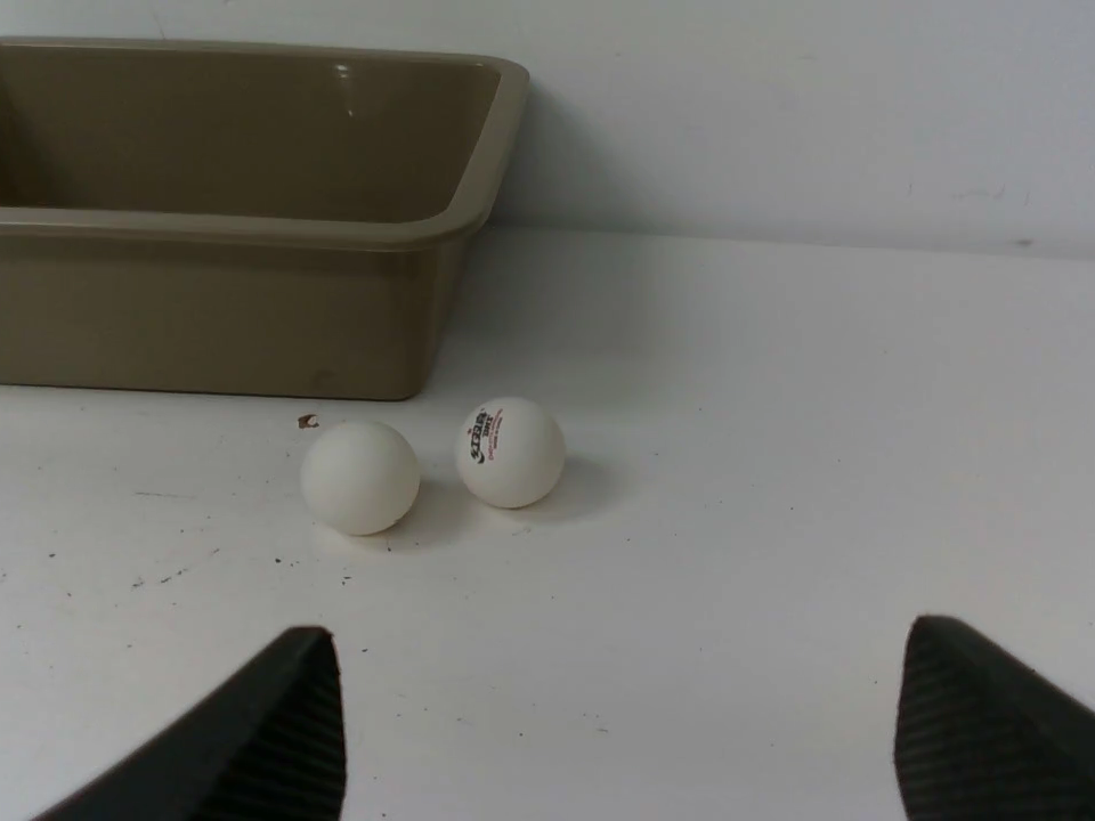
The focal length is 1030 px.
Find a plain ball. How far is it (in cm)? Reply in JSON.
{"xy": [362, 465], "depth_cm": 35.1}
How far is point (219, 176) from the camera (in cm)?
55.5
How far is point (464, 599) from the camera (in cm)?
34.9
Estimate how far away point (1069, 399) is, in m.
0.46
